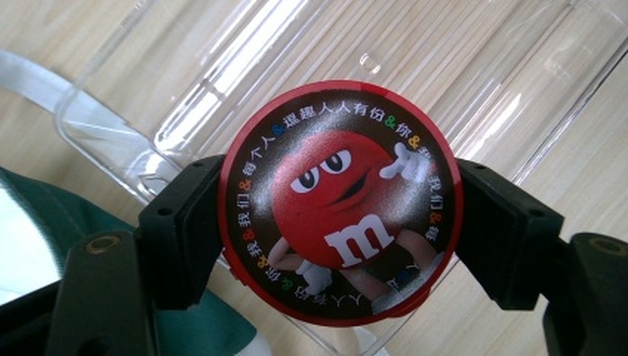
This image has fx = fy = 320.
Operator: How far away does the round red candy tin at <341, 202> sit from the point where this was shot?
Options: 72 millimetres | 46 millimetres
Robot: 72 millimetres
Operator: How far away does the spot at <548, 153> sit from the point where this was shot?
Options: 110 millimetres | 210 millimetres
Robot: 210 millimetres
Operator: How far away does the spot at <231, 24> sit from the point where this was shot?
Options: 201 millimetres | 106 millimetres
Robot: 201 millimetres
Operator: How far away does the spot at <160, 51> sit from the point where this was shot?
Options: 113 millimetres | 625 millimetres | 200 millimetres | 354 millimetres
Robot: 200 millimetres
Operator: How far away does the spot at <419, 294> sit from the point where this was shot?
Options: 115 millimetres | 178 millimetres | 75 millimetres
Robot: 75 millimetres
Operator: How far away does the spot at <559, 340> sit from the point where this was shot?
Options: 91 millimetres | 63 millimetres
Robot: 63 millimetres
